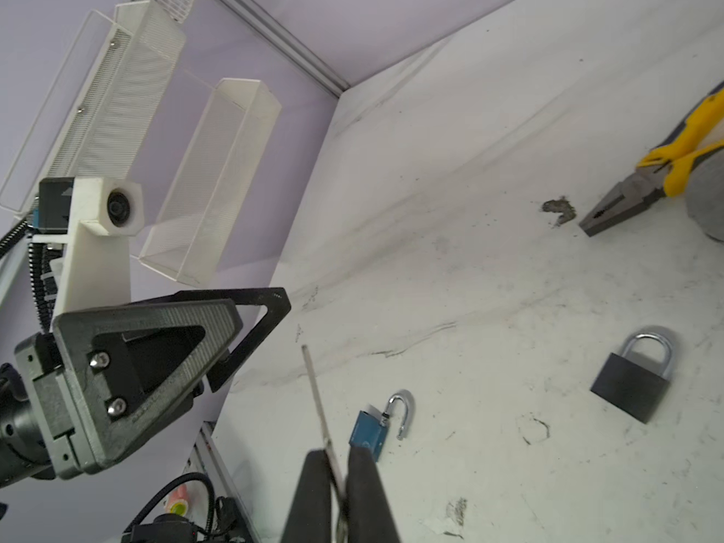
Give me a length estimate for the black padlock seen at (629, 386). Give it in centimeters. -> 5.1
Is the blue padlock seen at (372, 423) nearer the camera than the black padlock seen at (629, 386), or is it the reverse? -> black padlock
